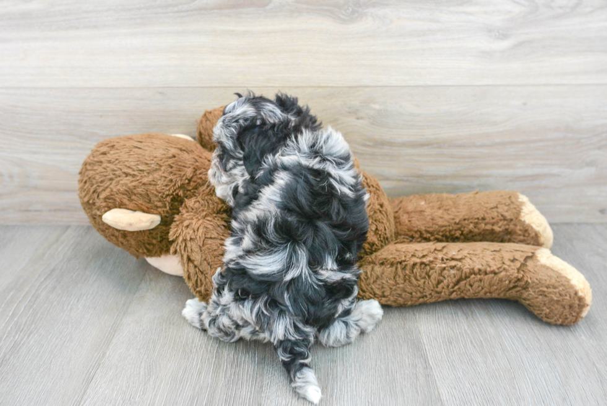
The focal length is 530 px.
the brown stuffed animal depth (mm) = 522
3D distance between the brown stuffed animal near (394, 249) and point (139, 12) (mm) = 359
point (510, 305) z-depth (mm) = 529
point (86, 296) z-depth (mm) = 552
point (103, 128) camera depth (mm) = 603
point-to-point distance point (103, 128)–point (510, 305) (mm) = 483
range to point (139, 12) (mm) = 547
